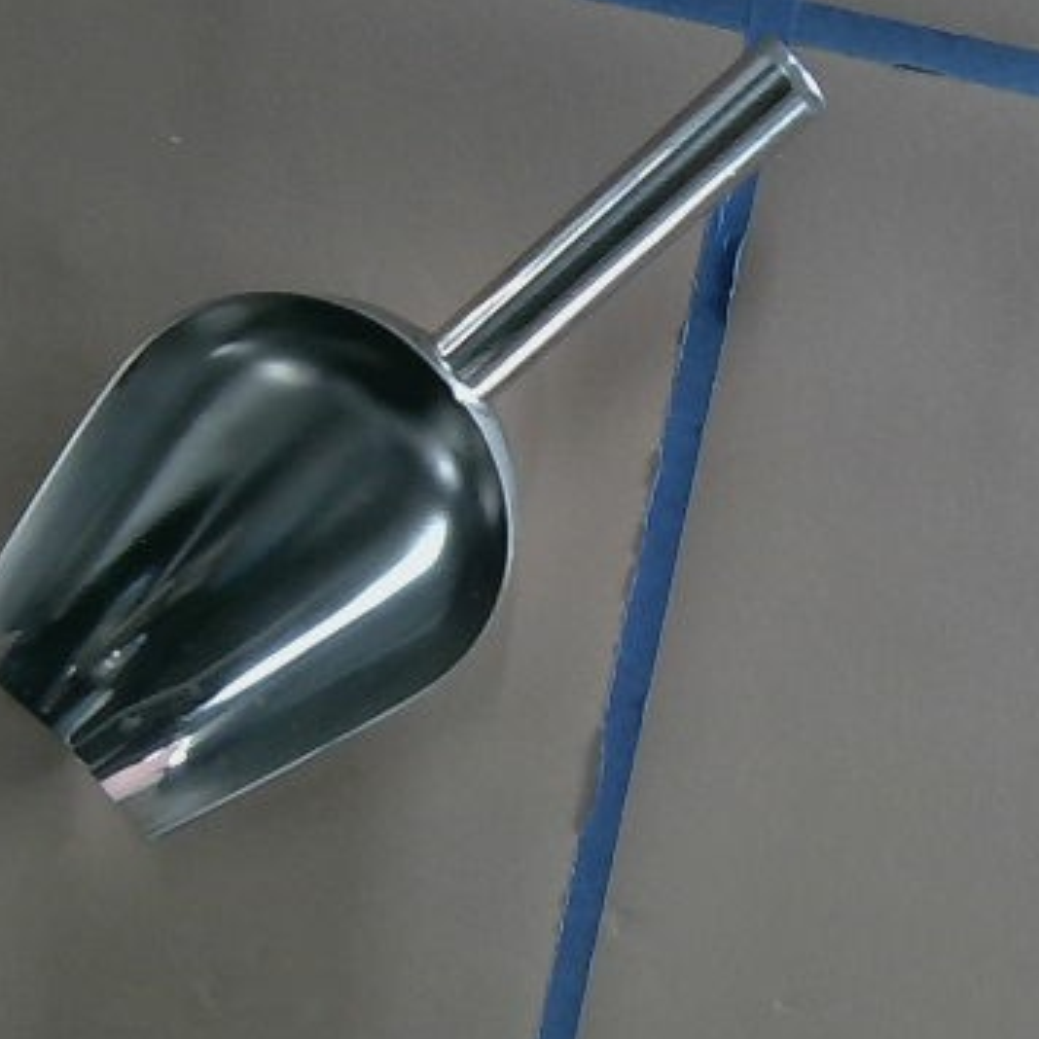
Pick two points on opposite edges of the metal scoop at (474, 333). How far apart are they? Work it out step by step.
Real size ~ 23.2 cm
Edges: (62, 735), (771, 44)
Size in the image = sqrt((771 - 62)**2 + (735 - 44)**2) = 990 px
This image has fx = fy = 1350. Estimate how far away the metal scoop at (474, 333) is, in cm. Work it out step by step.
Distance from the camera = focal length * real size / size in the image = 1350 * 23.2 / 990 = 31.6 cm
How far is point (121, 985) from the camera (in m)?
0.360
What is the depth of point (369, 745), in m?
0.349
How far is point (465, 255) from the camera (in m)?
0.329
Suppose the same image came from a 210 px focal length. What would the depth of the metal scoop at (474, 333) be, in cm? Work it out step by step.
Distance from the camera = focal length * real size / size in the image = 210 * 23.2 / 990 = 4.9 cm
